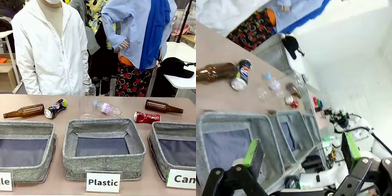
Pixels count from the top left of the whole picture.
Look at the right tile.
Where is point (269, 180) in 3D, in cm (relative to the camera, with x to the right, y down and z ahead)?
(-7.9, 27.2, 43.0)

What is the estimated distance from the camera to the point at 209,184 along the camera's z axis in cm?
7.4

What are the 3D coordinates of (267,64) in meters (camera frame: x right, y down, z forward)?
(-0.155, -0.196, 0.848)

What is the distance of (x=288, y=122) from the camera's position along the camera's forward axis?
818 millimetres

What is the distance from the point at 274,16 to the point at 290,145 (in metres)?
1.00

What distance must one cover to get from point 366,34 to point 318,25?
3.113 feet

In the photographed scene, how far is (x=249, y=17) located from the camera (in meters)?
1.14

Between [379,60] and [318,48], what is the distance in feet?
5.10

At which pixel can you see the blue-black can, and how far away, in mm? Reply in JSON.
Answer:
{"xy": [242, 74], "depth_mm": 502}

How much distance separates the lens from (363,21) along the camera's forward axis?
2.01 m

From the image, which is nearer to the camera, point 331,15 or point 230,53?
point 230,53

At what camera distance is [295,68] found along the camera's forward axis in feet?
5.10

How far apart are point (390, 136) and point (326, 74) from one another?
1.99m

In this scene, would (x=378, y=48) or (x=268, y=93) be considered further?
(x=378, y=48)

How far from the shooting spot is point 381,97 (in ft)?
9.19

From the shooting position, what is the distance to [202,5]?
420 mm

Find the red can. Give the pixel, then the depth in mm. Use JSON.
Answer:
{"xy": [294, 103], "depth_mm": 952}

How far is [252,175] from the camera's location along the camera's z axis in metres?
0.10

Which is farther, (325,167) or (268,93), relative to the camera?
(325,167)
